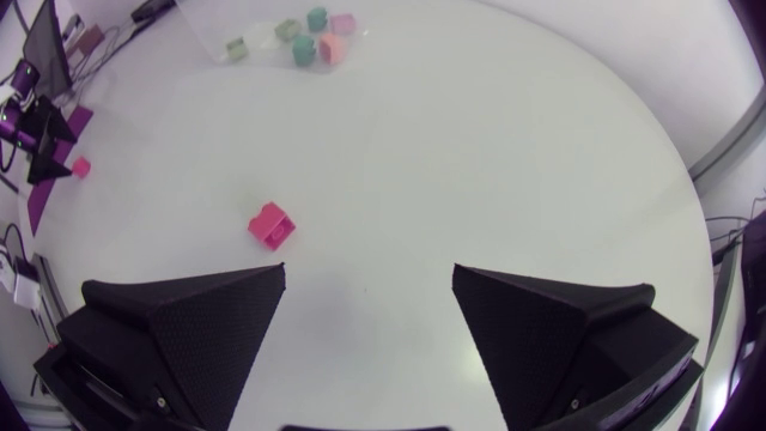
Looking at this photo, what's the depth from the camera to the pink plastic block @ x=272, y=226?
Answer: It's about 20.7 cm away.
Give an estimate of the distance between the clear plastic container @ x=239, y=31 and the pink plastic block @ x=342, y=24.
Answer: About 14.5 cm.
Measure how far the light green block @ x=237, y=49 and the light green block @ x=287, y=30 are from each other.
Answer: Approximately 10.8 cm.
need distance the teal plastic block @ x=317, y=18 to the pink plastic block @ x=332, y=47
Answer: About 5.1 cm.
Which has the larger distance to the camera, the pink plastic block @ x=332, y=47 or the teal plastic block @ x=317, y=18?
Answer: The pink plastic block is farther.
